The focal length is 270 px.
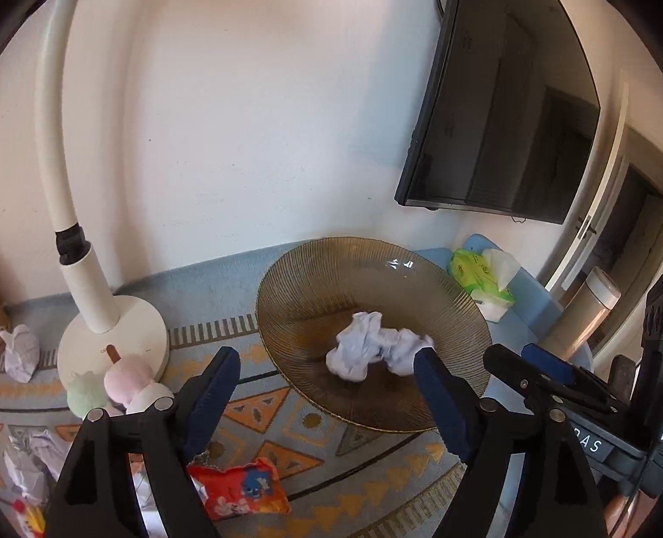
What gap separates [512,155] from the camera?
325 millimetres

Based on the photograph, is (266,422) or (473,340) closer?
(266,422)

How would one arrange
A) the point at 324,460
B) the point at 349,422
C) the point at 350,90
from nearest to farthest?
the point at 349,422 → the point at 324,460 → the point at 350,90

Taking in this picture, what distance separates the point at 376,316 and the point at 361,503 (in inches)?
7.49

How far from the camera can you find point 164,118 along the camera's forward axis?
198mm

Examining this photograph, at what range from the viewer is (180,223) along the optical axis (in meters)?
0.281

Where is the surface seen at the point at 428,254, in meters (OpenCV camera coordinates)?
(0.209, -0.033, 0.544)

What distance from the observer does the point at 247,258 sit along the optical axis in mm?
356

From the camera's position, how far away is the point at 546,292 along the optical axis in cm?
38.6

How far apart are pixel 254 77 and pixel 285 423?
352 mm

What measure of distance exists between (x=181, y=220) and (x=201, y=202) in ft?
0.112

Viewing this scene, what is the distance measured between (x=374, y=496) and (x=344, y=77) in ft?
1.453

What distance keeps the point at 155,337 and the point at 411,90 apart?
1.478 ft

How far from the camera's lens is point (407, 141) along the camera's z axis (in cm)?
35.4

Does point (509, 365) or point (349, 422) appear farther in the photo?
point (349, 422)

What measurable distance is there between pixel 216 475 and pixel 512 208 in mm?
597

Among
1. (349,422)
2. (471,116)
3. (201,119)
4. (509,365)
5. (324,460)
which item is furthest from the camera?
(471,116)

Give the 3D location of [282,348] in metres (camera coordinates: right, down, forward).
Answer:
(-0.047, 0.076, 0.243)

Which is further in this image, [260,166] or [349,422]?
[260,166]

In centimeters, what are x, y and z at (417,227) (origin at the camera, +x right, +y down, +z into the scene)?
(16.8, -8.2, 49.2)

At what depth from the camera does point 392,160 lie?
1.207ft

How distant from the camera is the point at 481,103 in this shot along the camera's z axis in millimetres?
237

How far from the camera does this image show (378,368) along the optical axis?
287 mm
